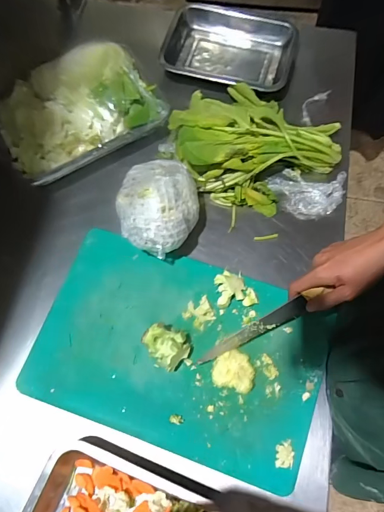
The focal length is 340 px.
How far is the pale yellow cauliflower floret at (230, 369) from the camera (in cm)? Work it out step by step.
Opposite edges: (236, 349), (236, 392)
Actual span ~ 6.5 cm
Span in pixels = 392 - 349 = 43 px
Depth = focal length * actual span / span in pixels = 340 * 6.5 / 43 = 51.4 cm
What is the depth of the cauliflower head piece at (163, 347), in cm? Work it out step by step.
Opposite edges: (149, 327), (183, 362)
Actual span ~ 7.4 cm
Span in pixels = sqrt((183 - 149)**2 + (362 - 327)**2) = 49 px
Depth = focal length * actual span / span in pixels = 340 * 7.4 / 49 = 51.3 cm
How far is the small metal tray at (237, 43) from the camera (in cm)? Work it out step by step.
Opposite edges: (165, 35), (293, 63)
Actual span ~ 26.4 cm
Span in pixels = sqrt((293 - 165)**2 + (63 - 35)**2) = 131 px
Depth = focal length * actual span / span in pixels = 340 * 26.4 / 131 = 68.5 cm
